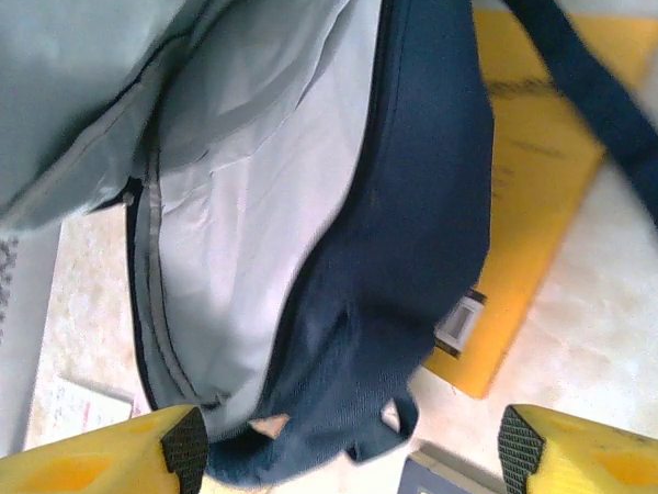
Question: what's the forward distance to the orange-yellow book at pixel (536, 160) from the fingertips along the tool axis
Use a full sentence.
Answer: Along the tool axis, the orange-yellow book at pixel (536, 160) sits beyond the tool tip by 16.2 cm.

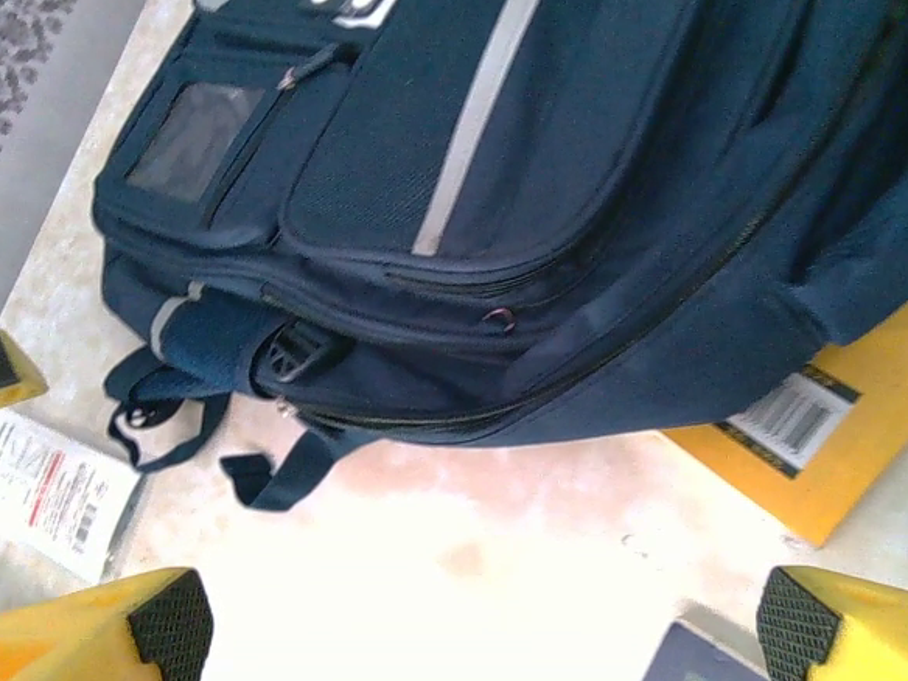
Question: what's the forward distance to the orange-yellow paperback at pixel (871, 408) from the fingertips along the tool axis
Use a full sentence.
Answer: Along the tool axis, the orange-yellow paperback at pixel (871, 408) sits beyond the tool tip by 11.3 cm.

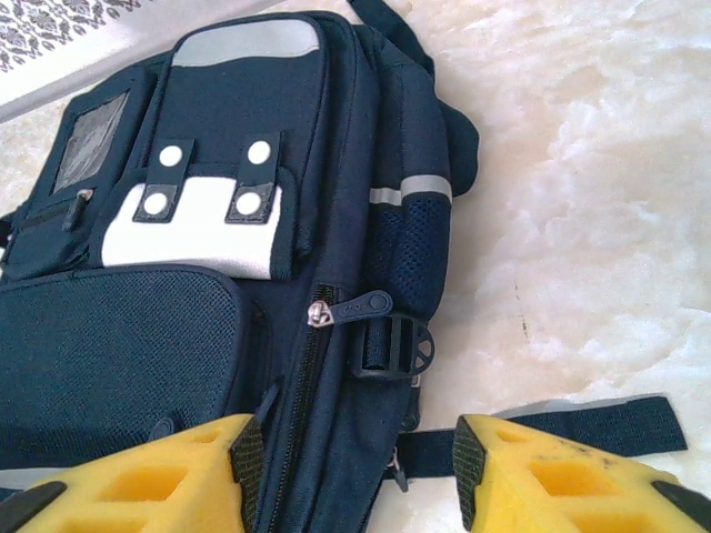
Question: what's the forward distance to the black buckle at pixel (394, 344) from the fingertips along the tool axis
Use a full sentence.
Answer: Along the tool axis, the black buckle at pixel (394, 344) sits beyond the tool tip by 10.0 cm.

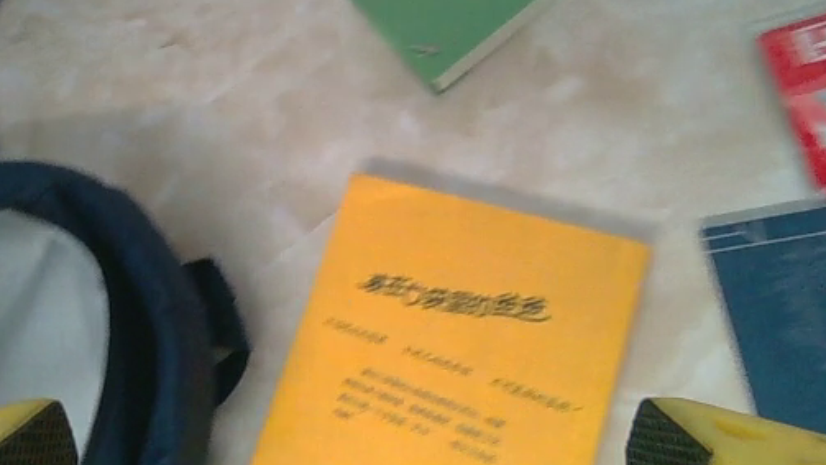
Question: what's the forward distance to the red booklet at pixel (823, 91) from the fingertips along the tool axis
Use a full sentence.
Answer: Along the tool axis, the red booklet at pixel (823, 91) sits beyond the tool tip by 18.4 cm.

